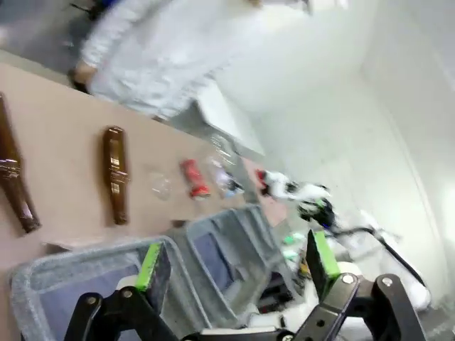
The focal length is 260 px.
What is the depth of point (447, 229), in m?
2.401
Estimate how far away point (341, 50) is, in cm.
262.8
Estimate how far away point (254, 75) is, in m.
2.714
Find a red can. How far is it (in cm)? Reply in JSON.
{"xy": [193, 178], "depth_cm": 74.9}
